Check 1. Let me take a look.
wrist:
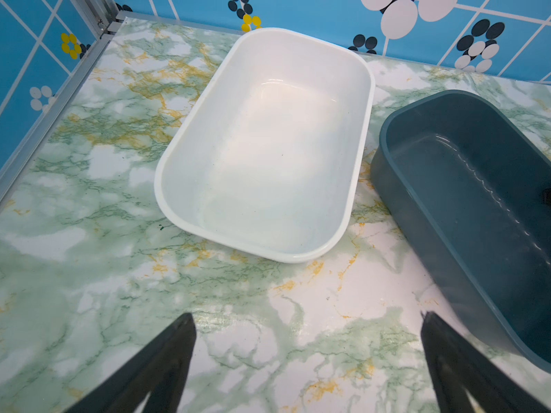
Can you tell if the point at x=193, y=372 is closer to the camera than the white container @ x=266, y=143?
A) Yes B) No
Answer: A)
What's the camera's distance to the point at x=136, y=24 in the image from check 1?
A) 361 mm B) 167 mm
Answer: A)
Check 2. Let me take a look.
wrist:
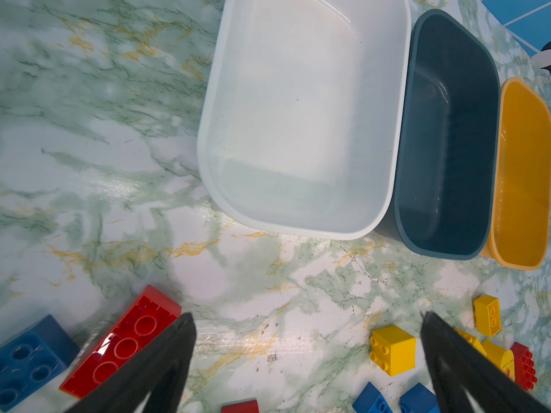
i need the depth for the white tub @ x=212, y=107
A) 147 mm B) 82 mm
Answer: A)
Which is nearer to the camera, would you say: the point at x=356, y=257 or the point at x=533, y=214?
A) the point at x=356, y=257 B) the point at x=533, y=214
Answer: A)
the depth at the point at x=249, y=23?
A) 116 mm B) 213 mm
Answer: B)
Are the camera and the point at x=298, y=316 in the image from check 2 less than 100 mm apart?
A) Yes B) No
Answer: B)
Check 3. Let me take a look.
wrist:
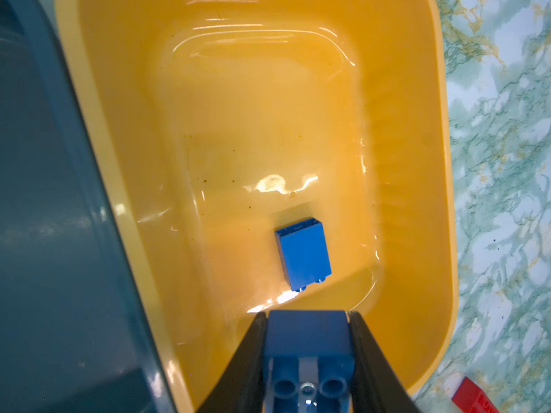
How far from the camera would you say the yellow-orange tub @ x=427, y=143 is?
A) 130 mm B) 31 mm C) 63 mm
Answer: A)
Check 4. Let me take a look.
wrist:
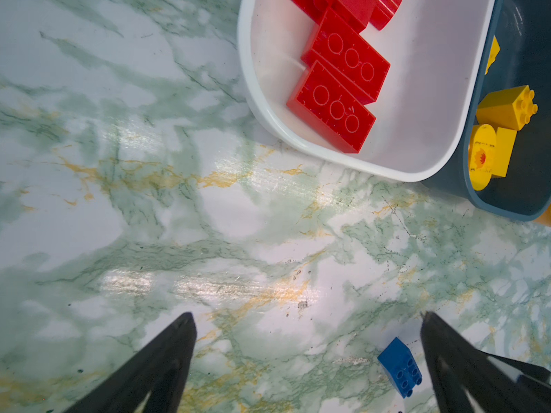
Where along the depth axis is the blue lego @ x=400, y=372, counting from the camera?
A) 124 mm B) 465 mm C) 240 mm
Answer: C)
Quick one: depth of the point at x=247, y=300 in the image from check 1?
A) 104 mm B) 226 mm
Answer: B)
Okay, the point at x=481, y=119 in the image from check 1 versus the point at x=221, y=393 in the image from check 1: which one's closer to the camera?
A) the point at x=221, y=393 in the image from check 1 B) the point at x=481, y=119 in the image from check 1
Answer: A)
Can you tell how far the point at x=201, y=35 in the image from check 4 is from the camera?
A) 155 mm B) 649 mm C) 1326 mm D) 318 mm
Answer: A)
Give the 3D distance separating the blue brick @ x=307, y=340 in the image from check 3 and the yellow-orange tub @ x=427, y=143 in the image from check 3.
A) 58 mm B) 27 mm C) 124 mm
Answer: C)
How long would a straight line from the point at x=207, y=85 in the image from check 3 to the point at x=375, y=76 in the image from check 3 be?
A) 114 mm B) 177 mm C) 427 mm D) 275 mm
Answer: A)
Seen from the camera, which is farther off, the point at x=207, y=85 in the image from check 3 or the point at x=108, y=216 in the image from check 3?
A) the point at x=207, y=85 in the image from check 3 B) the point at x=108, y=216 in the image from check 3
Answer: A)
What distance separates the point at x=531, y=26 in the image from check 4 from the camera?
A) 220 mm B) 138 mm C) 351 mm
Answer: A)
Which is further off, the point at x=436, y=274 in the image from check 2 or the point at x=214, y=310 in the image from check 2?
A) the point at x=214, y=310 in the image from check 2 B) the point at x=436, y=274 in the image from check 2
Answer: B)
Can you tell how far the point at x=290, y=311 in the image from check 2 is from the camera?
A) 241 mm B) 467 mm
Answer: A)
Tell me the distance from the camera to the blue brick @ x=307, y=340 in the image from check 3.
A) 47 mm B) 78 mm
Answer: B)
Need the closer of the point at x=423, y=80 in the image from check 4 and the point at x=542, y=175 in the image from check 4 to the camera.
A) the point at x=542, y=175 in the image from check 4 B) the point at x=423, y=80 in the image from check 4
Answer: B)
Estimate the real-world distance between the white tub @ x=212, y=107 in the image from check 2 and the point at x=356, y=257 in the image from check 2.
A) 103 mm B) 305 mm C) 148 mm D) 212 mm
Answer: D)
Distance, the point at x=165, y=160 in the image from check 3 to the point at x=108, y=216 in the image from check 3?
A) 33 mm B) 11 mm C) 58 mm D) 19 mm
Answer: C)
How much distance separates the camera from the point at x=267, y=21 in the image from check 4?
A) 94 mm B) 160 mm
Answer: B)
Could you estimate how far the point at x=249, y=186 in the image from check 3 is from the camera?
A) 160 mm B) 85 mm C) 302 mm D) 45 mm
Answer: A)
